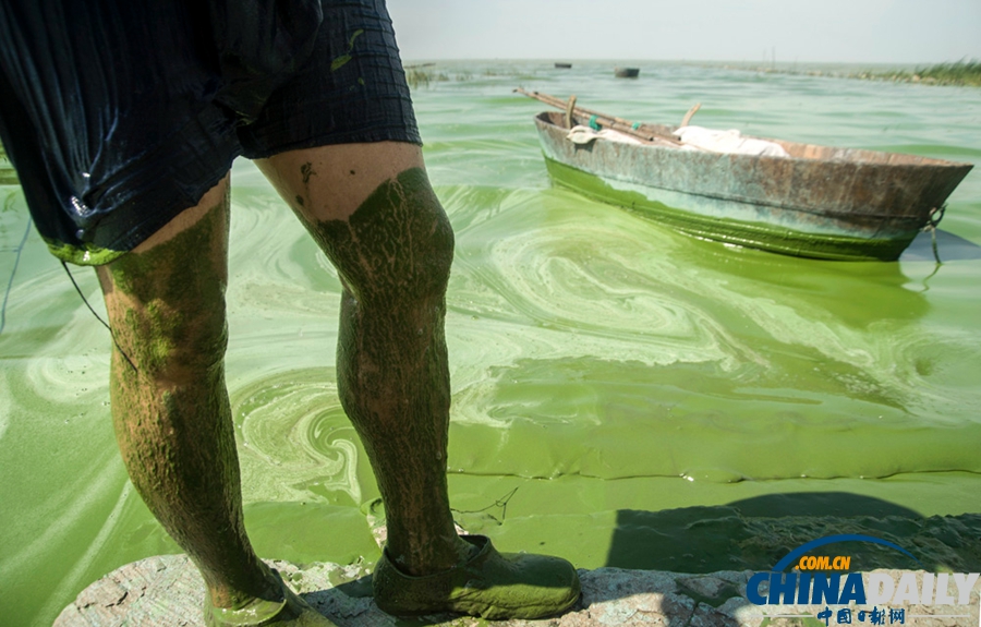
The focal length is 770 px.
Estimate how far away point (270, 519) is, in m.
1.992
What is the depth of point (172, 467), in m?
1.337
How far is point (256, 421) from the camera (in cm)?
238.3
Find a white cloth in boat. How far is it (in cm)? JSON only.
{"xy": [727, 142], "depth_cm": 474.3}
